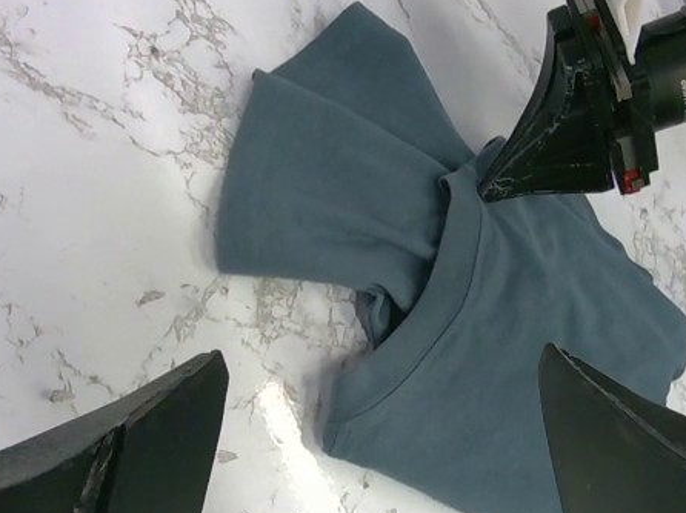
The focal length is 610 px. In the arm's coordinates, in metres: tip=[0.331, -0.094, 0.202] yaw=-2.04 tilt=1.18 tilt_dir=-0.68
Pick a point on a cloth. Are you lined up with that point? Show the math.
Cloth: pixel (351, 180)
Going straight down, the gripper lands at: (218, 408)
Offset right in the image ≈ 0.064 m
Offset up in the image ≈ 0.131 m
Image right, in the arm's axes = (cos(yaw), sin(yaw)) = (cos(-2.04), sin(-2.04)) = (-0.452, -0.892)
Image up, in the arm's axes = (-sin(yaw), cos(yaw)) = (0.892, -0.452)
Move = offset right × image right + offset up × image up = 0.064 × (-0.452, -0.892) + 0.131 × (0.892, -0.452) = (0.088, -0.116) m
New position = tip + move = (0.331, -0.094) + (0.088, -0.116) = (0.419, -0.210) m
Length of the move = √(0.088² + (-0.116)²) = 0.146 m
Lined up (within 0.02 m)? 0.146 ≥ 0.02, so no
